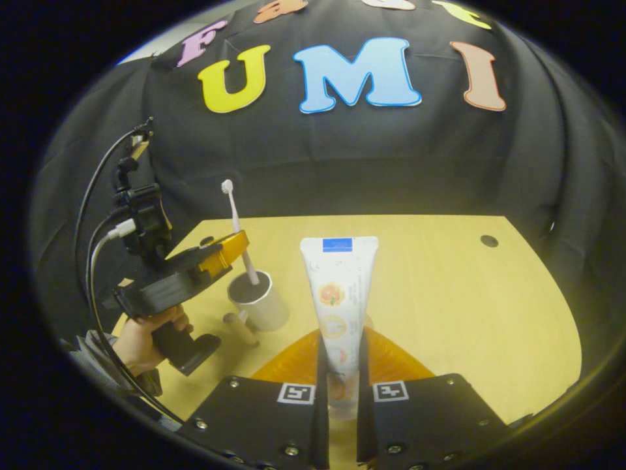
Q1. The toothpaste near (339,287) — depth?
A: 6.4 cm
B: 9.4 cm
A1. B: 9.4 cm

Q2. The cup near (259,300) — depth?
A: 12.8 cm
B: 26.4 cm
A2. B: 26.4 cm

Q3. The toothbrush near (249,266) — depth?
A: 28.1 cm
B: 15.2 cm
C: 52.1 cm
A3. A: 28.1 cm

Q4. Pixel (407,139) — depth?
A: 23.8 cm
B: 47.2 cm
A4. B: 47.2 cm

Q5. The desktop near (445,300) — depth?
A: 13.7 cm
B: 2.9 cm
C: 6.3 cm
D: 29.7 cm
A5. D: 29.7 cm

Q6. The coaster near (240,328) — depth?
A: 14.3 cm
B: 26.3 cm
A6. B: 26.3 cm

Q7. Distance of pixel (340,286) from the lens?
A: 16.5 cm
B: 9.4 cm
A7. B: 9.4 cm

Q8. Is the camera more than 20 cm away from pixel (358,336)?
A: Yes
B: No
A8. B: No

